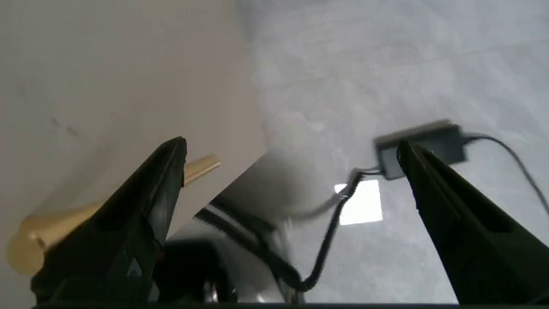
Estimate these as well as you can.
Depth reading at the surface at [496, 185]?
About 28.7 inches
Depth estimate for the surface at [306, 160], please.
About 30.6 inches
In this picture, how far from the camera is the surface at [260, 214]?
About 31.8 inches
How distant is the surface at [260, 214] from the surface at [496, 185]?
About 24.9 inches
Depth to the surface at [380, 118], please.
About 29.5 inches
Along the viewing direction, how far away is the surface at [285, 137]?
About 30.5 inches
